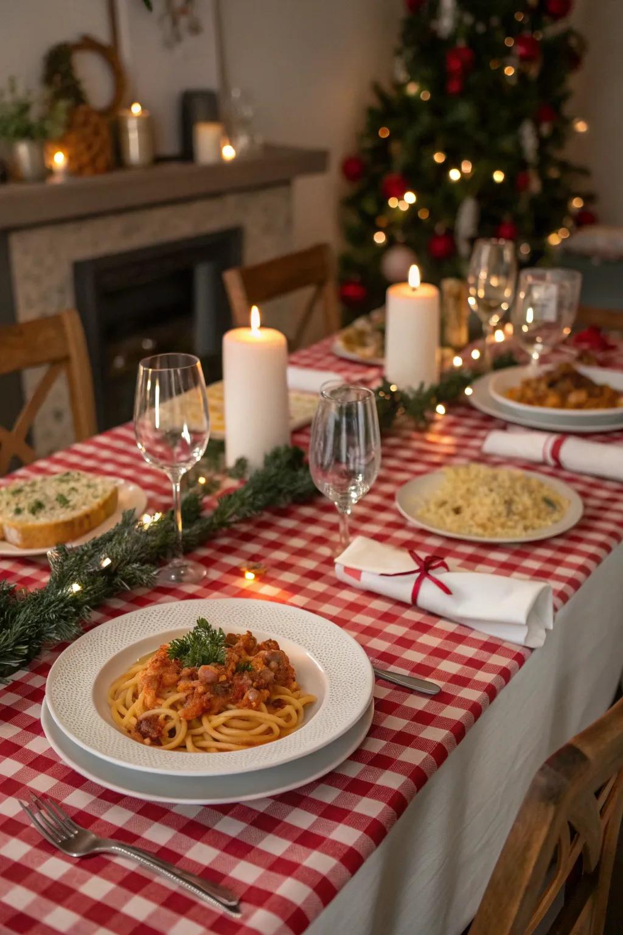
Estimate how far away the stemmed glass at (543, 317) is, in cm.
180.7
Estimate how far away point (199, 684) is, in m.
0.888
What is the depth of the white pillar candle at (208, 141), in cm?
329.7
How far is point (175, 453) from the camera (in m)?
1.205
